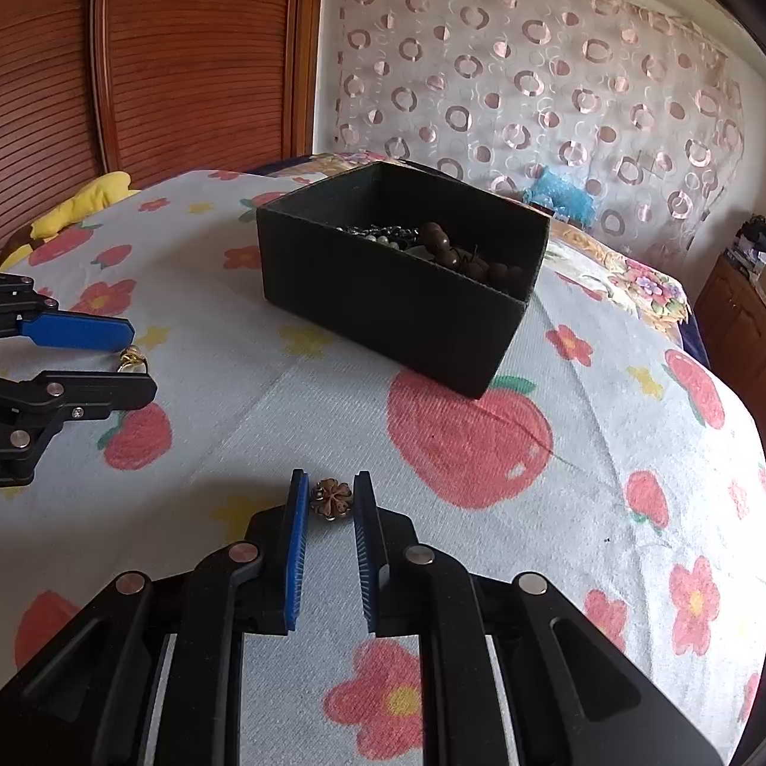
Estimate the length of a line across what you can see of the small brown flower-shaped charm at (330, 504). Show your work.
Real size ≈ 1.4 cm
Edges: (326, 519), (337, 480)
Apparent size = √((337 - 326)² + (519 - 480)²) = 41 px
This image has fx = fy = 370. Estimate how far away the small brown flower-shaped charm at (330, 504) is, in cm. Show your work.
Depth = focal length · real size / apparent size = 370 · 1.4 / 41 = 12.6 cm
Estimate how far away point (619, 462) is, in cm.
13.9
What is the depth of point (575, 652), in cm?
4.7
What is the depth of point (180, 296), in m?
0.20
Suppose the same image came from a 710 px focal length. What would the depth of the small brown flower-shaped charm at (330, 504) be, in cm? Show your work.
Depth = focal length · real size / apparent size = 710 · 1.4 / 41 = 24.2 cm
